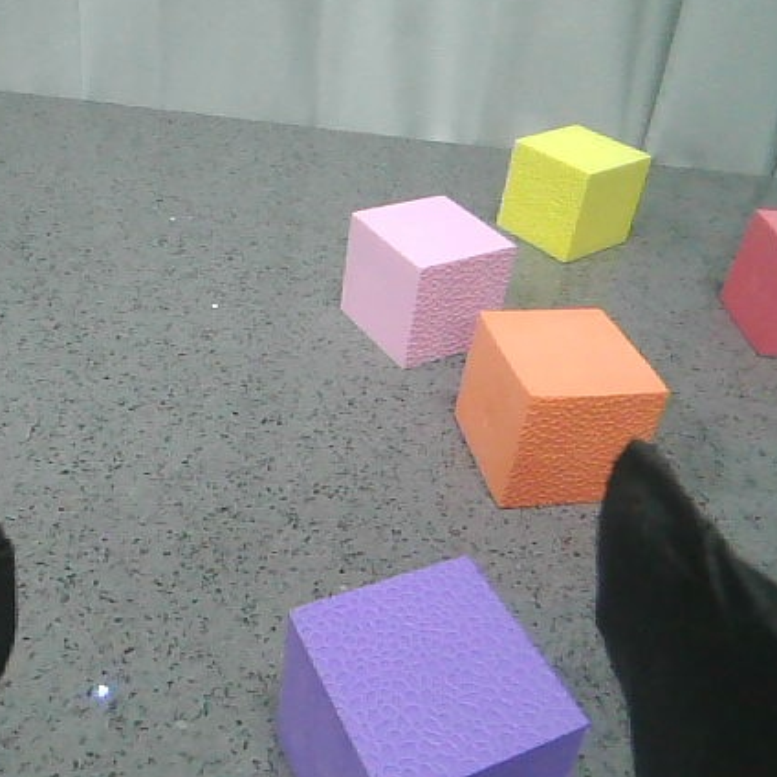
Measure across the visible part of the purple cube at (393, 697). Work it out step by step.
Real size ≈ 8.3 cm
Opposite edges: (281, 697), (570, 697)
Size in the image = 570 − 281 = 289 px
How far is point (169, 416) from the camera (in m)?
0.404
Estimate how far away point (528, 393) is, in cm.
34.4
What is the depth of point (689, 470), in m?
0.409
